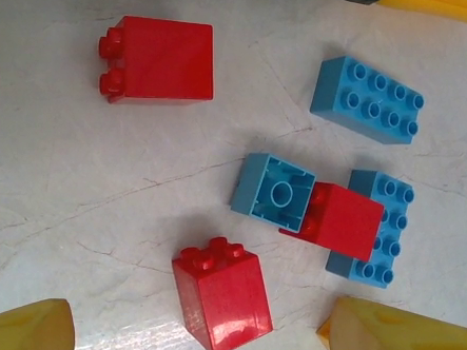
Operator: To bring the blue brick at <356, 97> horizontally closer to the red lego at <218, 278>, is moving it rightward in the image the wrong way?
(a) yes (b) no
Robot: a
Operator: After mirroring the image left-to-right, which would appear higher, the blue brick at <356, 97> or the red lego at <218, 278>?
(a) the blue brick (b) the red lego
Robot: a
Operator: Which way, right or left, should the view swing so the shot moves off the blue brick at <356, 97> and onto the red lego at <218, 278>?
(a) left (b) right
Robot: a
